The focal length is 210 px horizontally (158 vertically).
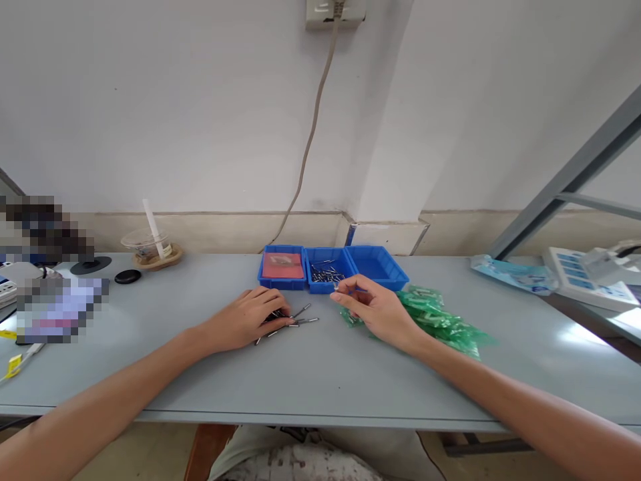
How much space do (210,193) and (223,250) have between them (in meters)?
0.253

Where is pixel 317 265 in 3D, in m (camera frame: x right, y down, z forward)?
(-0.010, 0.082, 0.524)

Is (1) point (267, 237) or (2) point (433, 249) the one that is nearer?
(1) point (267, 237)

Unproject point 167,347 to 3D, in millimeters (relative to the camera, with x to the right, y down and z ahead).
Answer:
(-207, 194, 256)

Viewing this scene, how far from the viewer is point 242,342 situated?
0.300m

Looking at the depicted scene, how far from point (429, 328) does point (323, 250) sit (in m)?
0.277

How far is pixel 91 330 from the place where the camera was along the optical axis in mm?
362

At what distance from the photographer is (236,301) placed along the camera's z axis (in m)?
0.342

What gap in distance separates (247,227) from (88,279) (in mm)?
395

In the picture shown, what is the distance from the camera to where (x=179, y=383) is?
274mm

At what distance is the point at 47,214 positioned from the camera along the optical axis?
0.361 metres

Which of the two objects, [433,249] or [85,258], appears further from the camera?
[433,249]

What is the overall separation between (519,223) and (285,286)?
55.8 cm

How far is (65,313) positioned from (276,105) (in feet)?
2.238

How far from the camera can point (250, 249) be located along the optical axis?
661 millimetres

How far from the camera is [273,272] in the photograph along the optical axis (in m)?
0.415

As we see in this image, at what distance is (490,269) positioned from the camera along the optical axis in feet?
1.832

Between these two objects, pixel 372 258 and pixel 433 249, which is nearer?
pixel 372 258

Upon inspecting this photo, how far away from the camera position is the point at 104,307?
0.388 meters

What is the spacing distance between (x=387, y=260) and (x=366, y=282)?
0.199 meters

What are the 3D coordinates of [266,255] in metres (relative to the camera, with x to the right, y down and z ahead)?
(-0.127, 0.048, 0.476)
